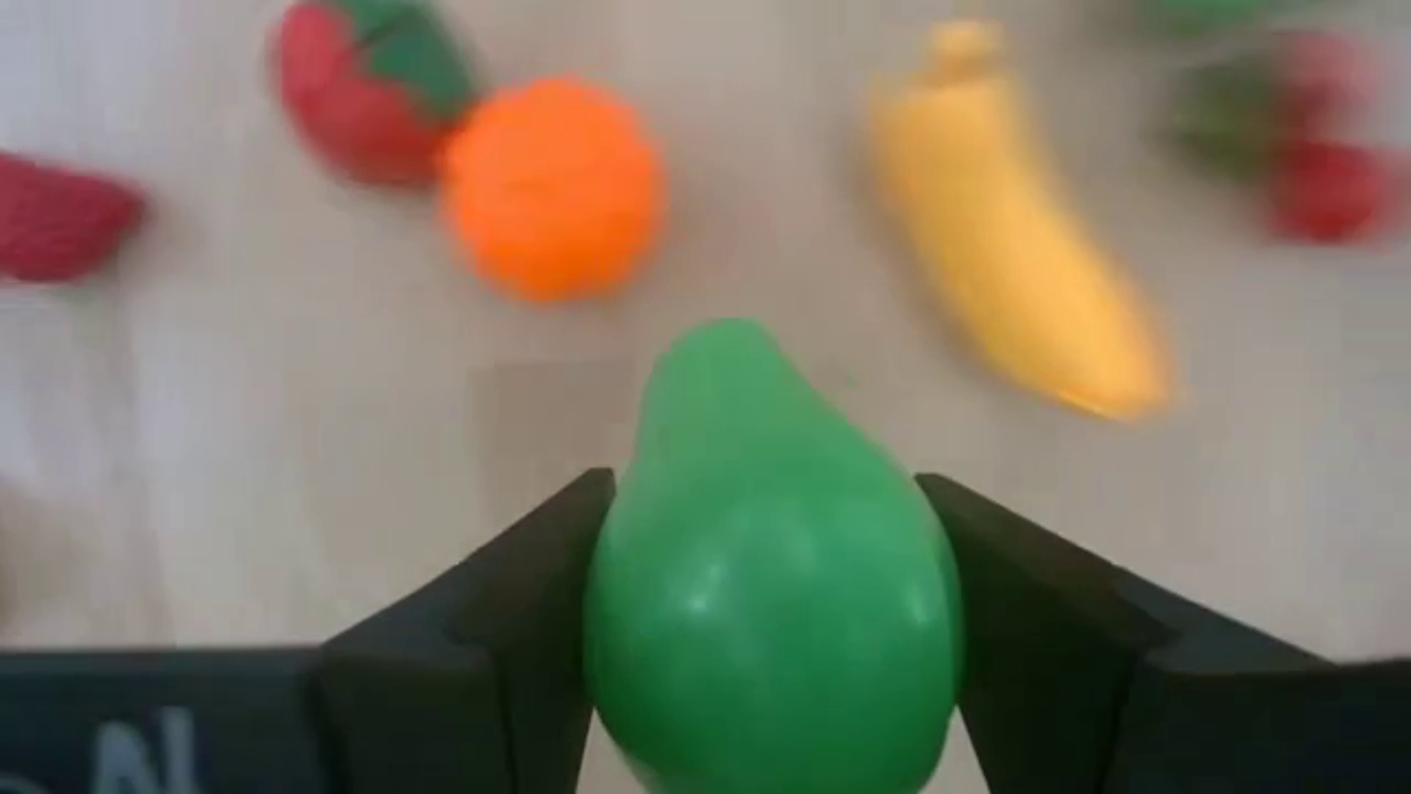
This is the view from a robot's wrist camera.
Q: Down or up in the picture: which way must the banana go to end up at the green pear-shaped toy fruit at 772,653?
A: down
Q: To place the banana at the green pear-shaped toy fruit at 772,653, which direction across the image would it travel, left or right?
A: left
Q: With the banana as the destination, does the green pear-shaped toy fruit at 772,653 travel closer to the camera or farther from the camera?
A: farther
